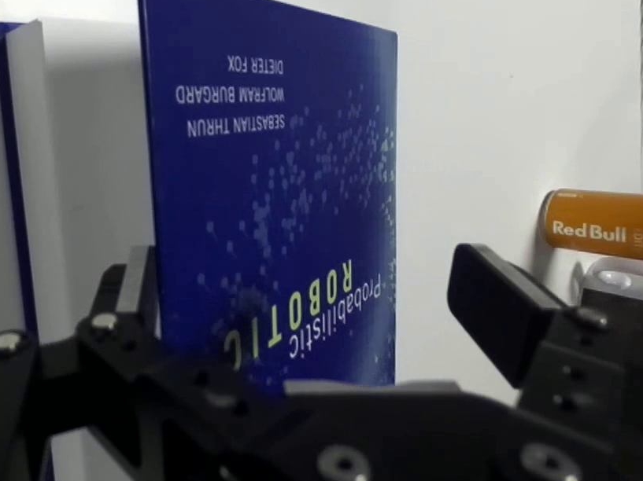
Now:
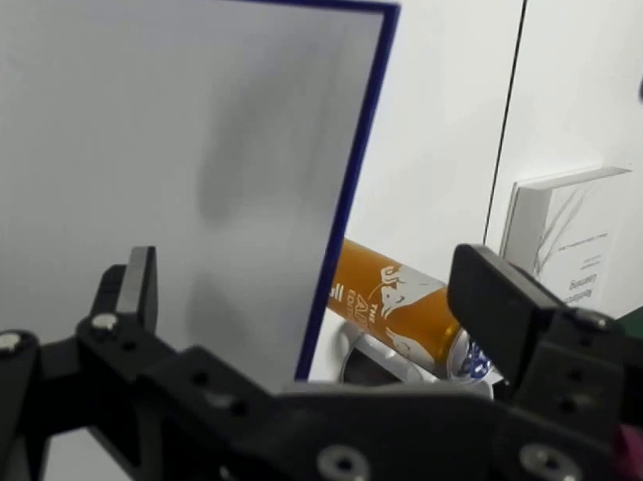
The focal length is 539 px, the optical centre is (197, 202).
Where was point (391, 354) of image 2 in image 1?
[628, 284]
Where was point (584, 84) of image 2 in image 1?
out of view
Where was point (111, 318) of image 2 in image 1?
on the gripper
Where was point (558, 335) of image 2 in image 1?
on the gripper
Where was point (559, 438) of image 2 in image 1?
on the gripper
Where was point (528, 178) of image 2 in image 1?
out of view
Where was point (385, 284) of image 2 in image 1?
out of view
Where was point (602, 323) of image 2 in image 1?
on the gripper
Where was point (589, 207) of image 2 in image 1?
out of view
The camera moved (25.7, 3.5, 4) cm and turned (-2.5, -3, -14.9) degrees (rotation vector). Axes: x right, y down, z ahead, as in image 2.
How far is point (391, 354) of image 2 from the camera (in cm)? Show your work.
Same point in image 1: (628, 284)
Lens distortion: small
Without the rotation = (628, 284) rotated by (2.5, 3, 14.9) degrees = (637, 378)
Parallax in x = 637 - 391 = 246 px
Pixels from centre = 637 - 197 = 440 px
Depth = (focal length × move right - pixels from centre × move ahead) / parallax = (539 × 25.7 - 440 × 4) / 246 = (13852.3 - 1760) / 246 = 12092.3 / 246 = 49.2 cm
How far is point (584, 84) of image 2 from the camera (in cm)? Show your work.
Same point in image 1: out of view, so can't triangulate
Depth by eye ≈ 59.3 cm
